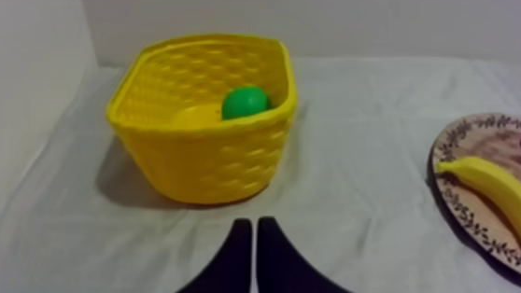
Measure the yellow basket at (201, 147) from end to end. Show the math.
Physical size ≈ 18.1 cm
Opposite edges: (108, 119), (294, 119)
Size in the image = 294 - 108 = 186 px
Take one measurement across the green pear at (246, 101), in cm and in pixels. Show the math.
Physical size ≈ 5.9 cm
Opposite edges: (222, 106), (268, 97)
Size in the image = √((268 - 222)² + (106 - 97)²) = 47 px
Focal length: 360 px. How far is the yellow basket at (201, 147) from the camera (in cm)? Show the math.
Depth = focal length × physical size / size in the image = 360 × 18.1 / 186 = 35.0 cm
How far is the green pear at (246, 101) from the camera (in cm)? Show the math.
Depth = focal length × physical size / size in the image = 360 × 5.9 / 47 = 45.2 cm
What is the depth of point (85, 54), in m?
0.646
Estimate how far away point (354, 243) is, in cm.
33.7
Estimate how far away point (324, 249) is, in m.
0.334
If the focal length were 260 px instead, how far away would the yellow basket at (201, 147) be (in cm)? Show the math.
Depth = focal length × physical size / size in the image = 260 × 18.1 / 186 = 25.3 cm
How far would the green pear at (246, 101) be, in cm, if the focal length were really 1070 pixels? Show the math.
Depth = focal length × physical size / size in the image = 1070 × 5.9 / 47 = 134.3 cm
